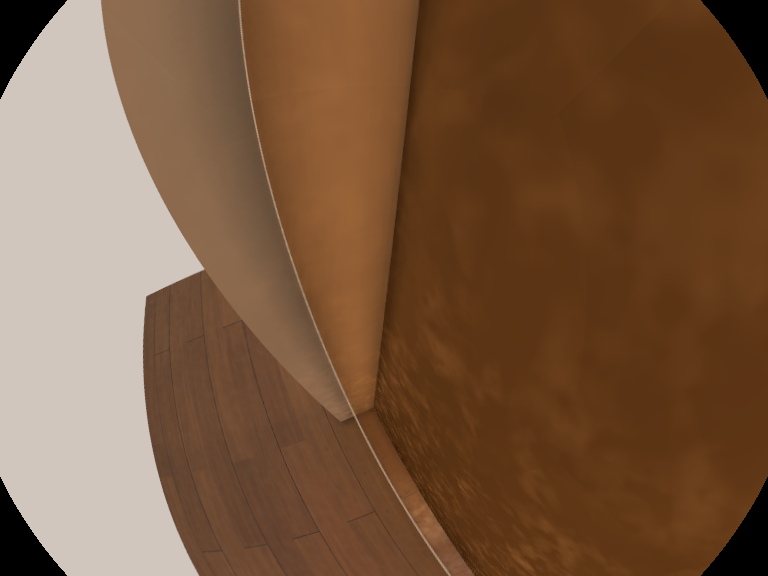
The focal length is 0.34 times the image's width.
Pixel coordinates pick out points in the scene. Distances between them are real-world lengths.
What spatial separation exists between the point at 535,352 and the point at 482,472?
0.712ft

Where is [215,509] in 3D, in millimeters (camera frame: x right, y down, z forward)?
(-821, 1080, 727)

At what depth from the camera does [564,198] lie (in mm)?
81

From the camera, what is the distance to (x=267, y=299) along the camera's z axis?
23.2cm

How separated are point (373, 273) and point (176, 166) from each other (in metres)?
0.218

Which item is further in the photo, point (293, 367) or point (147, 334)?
point (147, 334)

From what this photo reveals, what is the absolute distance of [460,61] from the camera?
0.090m

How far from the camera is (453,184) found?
0.141 meters

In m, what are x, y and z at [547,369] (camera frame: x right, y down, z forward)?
(0.090, 0.045, 0.118)

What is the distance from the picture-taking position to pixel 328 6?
0.239 ft

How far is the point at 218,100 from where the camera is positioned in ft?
0.295

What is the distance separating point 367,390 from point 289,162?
730 millimetres

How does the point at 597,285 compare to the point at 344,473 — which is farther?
the point at 344,473

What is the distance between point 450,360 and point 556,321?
5.31 inches

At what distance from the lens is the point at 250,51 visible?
0.077 meters

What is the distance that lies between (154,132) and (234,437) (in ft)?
4.457

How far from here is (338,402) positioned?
2.361 feet

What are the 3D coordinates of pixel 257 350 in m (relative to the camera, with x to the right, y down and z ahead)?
(-0.685, 0.338, 1.254)

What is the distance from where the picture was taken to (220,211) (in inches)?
5.60

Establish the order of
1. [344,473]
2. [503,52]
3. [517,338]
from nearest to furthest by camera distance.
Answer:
[503,52]
[517,338]
[344,473]

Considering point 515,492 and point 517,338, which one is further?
point 515,492

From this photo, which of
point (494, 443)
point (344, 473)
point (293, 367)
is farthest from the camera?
point (344, 473)

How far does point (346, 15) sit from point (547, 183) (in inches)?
5.27
